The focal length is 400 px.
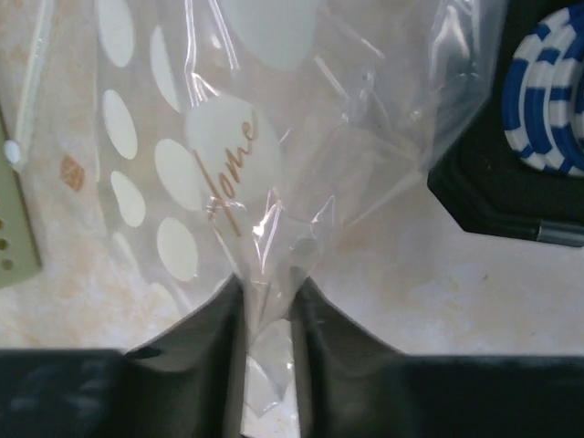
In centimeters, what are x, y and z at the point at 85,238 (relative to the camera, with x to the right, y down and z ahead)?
(-14.1, 1.3, 26.4)

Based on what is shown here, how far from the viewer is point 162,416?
4.1 cm

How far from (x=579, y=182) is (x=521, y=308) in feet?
0.24

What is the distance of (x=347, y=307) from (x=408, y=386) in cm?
15.5

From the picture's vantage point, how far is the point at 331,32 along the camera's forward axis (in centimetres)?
15.5

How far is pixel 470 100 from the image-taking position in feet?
0.35

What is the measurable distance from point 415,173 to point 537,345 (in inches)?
3.13

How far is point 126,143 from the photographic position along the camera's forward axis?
226 mm

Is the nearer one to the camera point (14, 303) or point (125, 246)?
point (125, 246)

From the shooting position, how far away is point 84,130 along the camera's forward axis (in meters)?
0.24

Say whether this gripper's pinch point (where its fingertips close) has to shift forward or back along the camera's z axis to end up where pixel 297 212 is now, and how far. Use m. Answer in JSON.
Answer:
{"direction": "forward", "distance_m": 0.023}

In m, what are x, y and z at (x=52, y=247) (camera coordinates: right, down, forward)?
(-0.177, 0.021, 0.284)

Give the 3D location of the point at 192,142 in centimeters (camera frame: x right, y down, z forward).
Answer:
(-5.0, -3.9, 19.9)

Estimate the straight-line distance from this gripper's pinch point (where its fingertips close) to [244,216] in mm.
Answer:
45

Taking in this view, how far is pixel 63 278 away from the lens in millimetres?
285

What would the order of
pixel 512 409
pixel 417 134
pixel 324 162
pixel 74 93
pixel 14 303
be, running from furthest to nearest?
pixel 14 303
pixel 74 93
pixel 324 162
pixel 417 134
pixel 512 409

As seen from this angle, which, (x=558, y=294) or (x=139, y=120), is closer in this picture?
(x=558, y=294)

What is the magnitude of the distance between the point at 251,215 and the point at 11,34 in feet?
0.73

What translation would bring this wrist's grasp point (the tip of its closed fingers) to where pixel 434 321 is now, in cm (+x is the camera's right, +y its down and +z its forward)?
(6.8, 2.2, 1.8)

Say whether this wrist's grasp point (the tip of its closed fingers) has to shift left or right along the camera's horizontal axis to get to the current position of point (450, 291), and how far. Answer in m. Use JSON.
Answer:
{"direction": "right", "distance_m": 0.072}

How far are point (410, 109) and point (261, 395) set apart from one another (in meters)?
0.17

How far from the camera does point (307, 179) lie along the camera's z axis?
0.17m

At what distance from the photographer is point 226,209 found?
19.2cm

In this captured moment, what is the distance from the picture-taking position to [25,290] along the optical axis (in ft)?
1.03

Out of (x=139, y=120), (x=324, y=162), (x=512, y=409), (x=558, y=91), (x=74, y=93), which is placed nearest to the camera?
(x=512, y=409)

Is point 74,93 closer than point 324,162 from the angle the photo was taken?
No

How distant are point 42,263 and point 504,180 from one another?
0.32m
